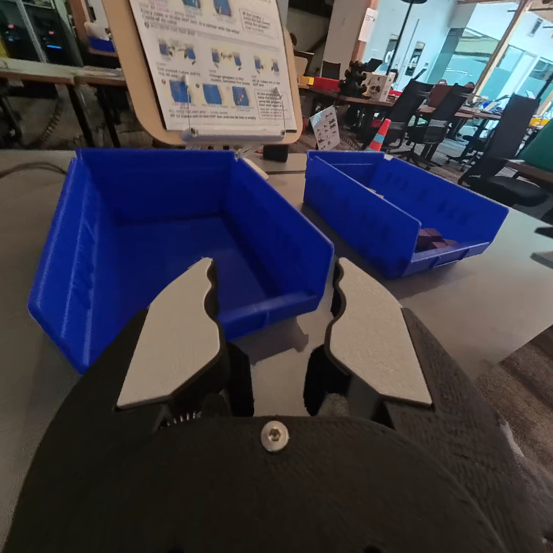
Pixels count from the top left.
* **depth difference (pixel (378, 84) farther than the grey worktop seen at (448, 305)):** 91 inches.
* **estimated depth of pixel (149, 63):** 14 inches.
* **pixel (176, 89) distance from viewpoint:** 15 inches.
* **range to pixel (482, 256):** 18 inches.
